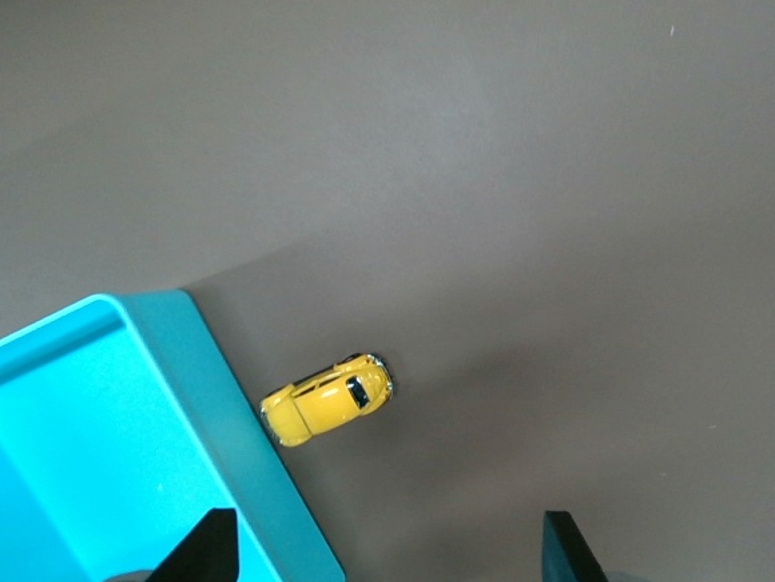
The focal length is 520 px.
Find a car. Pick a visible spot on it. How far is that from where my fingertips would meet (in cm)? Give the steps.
Where the fingertips would meet: at (392, 523), depth ≈ 16.4 cm
Car: at (329, 398), depth ≈ 39.4 cm
Ahead = object depth − fingertip depth = 39.4 − 16.4 = 23.0 cm
Right of the fingertips ≈ -6.2 cm
Down from the fingertips ≈ -0.8 cm
Straight-line distance = √(ahead² + right² + down²) = √(23.0² + (-6.2)² + (-0.8)²) = 23.8 cm
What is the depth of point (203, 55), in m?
0.38
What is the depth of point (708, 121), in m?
0.38
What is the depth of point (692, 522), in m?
0.45
